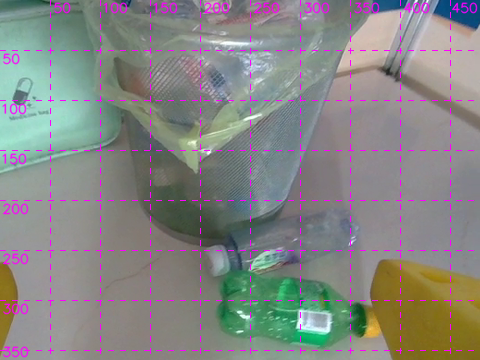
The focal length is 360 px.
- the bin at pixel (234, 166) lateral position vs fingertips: right by 43mm
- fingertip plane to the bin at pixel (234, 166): 242mm
